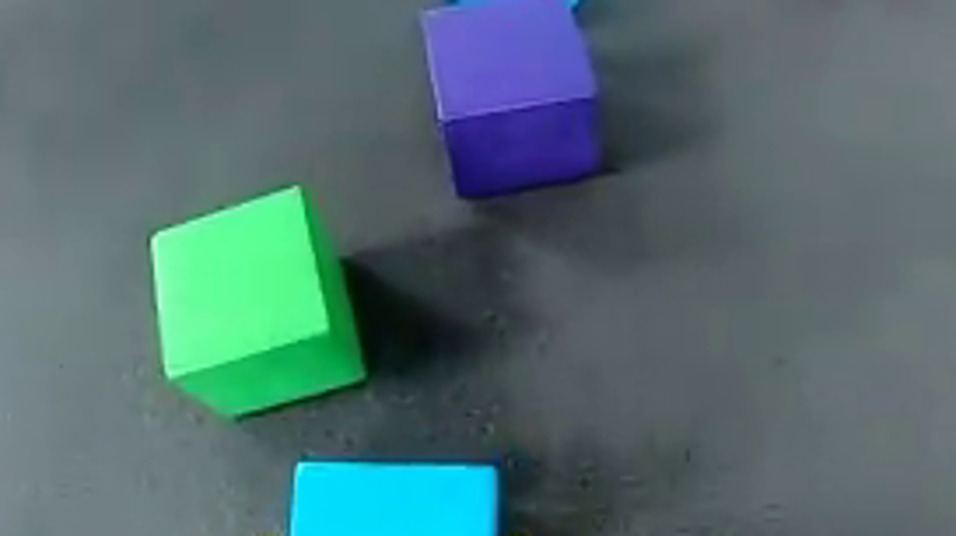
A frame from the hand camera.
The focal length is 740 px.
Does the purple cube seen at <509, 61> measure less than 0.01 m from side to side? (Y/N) N
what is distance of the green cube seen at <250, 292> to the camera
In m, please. In this image, the depth of the green cube seen at <250, 292> is roughly 0.123 m.
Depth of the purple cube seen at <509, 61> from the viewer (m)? The camera's distance to the purple cube seen at <509, 61> comes out to 0.135 m.
